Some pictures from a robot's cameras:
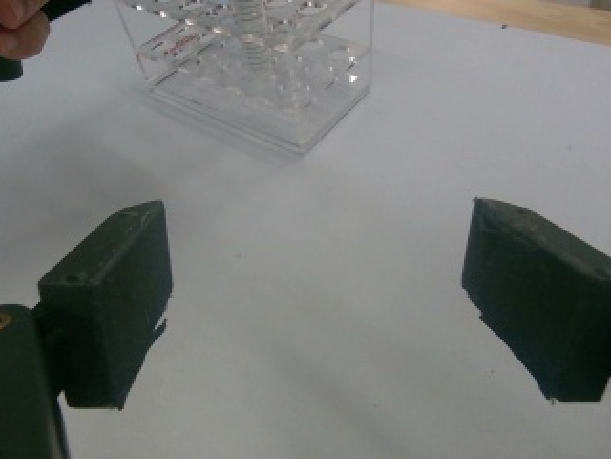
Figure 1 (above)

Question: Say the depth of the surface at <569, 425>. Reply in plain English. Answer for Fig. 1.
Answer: About 0.156 meters from the camera.

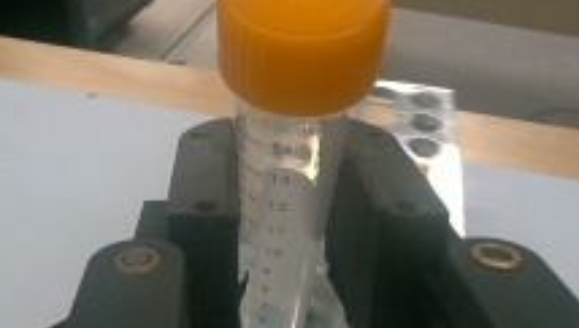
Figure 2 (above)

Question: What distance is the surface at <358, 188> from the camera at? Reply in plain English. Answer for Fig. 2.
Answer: Around 0.085 meters.

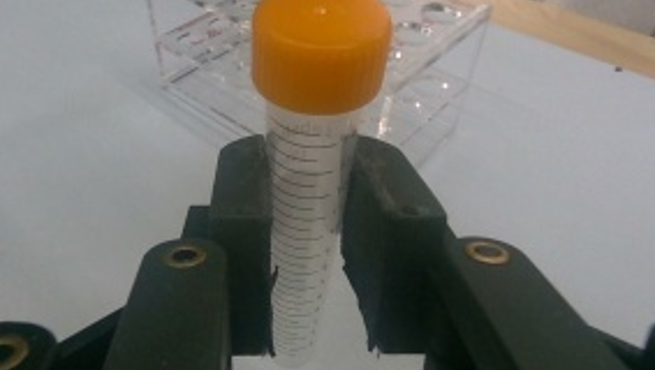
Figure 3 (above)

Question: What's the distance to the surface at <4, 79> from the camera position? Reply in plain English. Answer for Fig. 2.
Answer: 0.457 meters.

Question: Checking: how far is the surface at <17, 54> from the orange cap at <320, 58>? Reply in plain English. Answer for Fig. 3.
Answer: 0.333 meters or so.

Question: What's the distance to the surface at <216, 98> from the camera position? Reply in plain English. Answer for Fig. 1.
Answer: Roughly 0.304 meters.

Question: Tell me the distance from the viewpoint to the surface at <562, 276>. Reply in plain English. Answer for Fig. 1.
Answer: Roughly 0.075 meters from the viewpoint.

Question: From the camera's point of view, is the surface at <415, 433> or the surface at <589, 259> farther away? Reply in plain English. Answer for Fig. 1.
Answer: I'd go with the surface at <415, 433>.

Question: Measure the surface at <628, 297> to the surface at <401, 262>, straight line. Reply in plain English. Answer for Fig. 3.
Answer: Approximately 0.181 meters.

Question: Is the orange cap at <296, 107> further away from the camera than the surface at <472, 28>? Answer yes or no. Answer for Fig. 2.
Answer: No.

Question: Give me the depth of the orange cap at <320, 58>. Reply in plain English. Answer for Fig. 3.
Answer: Estimated at 0.061 meters.

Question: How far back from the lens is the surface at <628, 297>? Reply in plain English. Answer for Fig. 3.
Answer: Roughly 0.219 meters from the viewpoint.

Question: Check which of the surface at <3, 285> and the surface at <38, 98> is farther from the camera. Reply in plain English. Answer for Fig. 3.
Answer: The surface at <38, 98>.

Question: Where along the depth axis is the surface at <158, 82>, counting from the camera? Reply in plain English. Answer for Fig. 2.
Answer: The depth is 0.512 meters.

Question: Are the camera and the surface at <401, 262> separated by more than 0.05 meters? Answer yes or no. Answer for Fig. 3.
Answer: Yes.

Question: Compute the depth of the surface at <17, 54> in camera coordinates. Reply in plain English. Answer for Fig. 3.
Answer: The depth is 0.313 meters.

